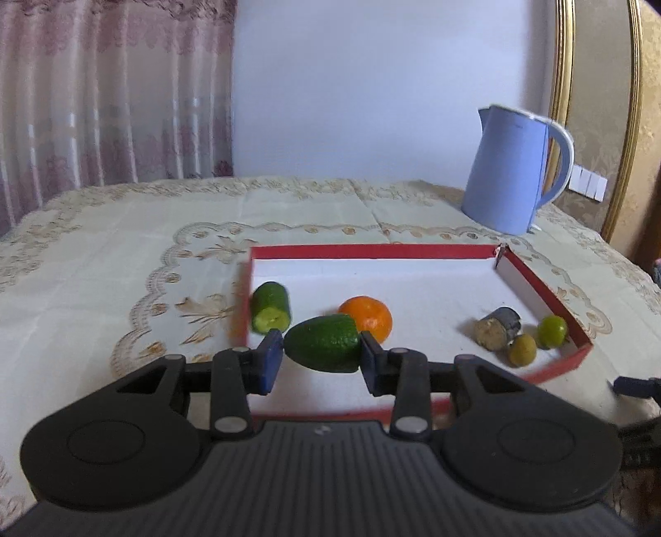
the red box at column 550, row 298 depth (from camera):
10.7 in
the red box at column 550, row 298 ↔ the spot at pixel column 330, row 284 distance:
9.8 in
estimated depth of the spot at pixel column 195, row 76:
37.7 in
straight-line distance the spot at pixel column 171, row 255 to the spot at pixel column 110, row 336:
5.6 in
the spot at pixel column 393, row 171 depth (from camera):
44.7 in
